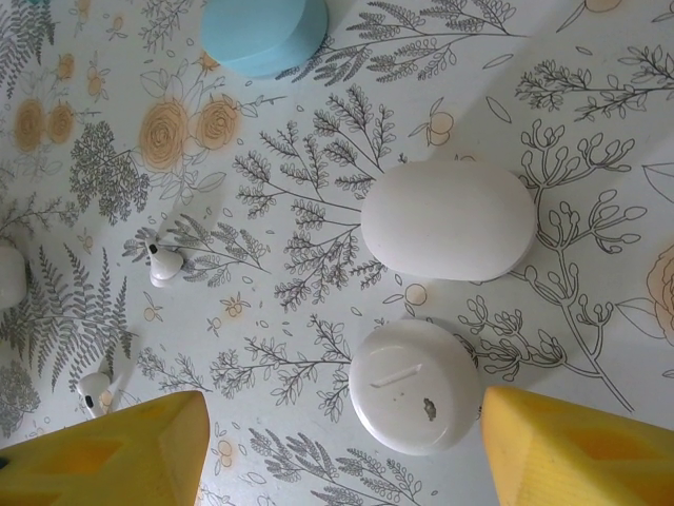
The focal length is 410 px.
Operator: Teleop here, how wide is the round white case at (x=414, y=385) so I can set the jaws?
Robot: It's about 48 millimeters across.
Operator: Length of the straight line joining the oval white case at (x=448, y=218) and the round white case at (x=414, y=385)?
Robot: I'd say 59 millimeters.
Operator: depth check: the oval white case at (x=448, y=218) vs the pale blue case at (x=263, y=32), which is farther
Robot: The pale blue case is more distant.
